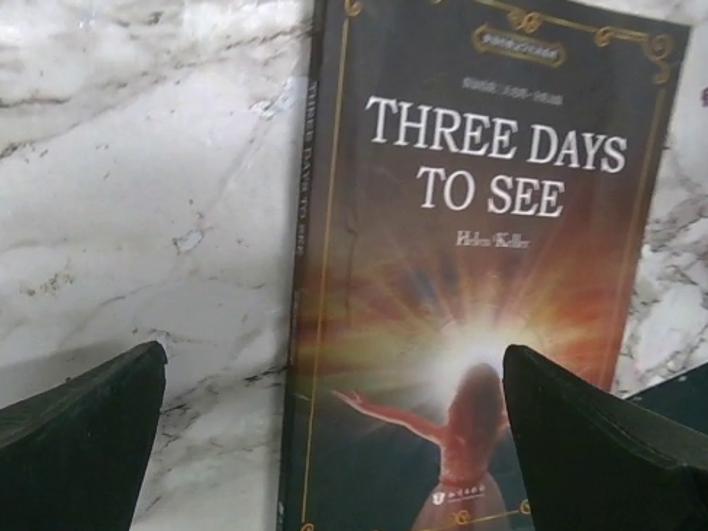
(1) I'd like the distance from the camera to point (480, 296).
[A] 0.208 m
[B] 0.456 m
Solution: A
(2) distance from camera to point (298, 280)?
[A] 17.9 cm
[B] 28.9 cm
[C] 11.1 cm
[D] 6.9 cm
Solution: A
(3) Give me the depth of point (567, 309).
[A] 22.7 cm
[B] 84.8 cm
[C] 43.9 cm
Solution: A
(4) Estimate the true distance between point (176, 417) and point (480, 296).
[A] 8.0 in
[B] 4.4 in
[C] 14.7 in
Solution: B
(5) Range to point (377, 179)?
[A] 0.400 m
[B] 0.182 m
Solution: B
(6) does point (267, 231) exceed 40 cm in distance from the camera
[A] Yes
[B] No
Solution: B
